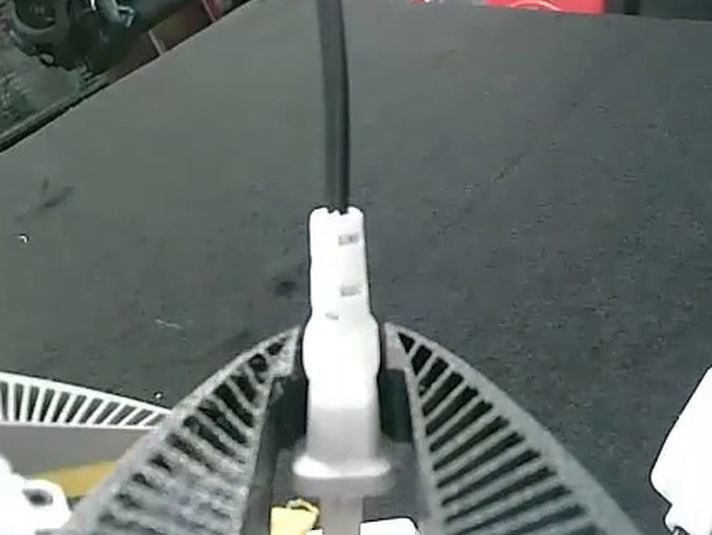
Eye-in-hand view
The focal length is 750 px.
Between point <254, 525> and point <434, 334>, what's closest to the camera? Point <254, 525>.
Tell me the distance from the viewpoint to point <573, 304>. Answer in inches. It's about 12.2 inches away.
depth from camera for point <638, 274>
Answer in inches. 12.2 inches.
